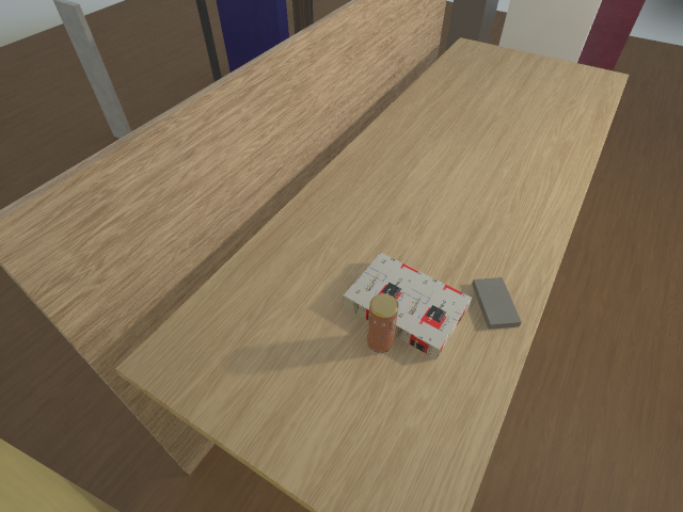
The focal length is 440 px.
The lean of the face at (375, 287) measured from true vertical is 90°.
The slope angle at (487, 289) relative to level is 0°.
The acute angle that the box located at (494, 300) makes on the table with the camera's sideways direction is 85°.
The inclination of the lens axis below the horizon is 48°.
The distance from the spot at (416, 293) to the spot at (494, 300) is 6.7 inches.
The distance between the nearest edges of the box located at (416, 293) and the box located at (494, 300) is 1.0 inches.
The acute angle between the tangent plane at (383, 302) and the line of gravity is 90°.
